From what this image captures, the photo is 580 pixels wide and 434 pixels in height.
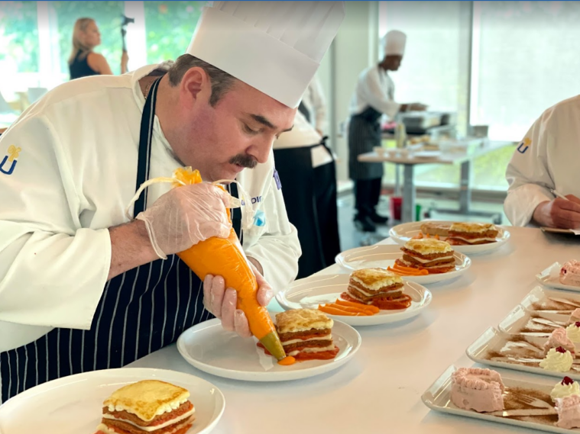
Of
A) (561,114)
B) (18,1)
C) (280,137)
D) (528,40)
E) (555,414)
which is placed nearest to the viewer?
(555,414)

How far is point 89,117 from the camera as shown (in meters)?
1.60

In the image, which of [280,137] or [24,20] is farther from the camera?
[24,20]

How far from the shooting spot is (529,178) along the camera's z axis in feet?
9.01

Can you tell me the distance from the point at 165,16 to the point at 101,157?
264 inches

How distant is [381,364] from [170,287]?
0.57 metres

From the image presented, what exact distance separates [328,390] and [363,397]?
0.24ft

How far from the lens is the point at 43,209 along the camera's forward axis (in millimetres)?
1458

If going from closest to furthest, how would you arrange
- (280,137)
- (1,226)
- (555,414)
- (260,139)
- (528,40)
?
1. (555,414)
2. (1,226)
3. (260,139)
4. (280,137)
5. (528,40)

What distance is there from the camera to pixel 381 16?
9.20m

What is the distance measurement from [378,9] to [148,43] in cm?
338

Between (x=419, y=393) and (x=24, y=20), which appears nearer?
(x=419, y=393)

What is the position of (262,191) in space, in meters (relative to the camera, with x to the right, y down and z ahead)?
(-0.08, -0.08, 1.88)

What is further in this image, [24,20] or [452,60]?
[452,60]

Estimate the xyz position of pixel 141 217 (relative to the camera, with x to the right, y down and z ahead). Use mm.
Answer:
(-323, 0, 1417)

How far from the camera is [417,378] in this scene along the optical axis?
1307 mm

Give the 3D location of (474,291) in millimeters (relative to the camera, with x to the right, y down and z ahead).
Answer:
(525, 214, 1856)

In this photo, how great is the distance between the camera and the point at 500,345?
1.40 m

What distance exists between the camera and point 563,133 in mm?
2645

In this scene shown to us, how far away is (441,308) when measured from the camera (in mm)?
1728

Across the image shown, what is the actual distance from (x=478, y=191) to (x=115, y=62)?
494 centimetres

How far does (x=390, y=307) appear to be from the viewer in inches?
65.4

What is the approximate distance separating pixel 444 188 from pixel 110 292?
7945mm
